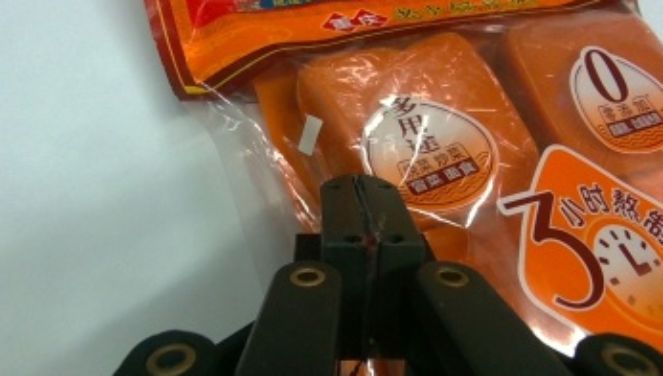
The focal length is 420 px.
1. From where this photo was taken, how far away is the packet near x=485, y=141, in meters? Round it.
0.10
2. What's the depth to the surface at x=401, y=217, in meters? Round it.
0.08
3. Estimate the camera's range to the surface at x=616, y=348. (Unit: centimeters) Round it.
6
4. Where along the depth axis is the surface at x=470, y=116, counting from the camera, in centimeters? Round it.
11
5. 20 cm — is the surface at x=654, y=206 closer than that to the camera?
yes
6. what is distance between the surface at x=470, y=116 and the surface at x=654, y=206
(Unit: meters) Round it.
0.05
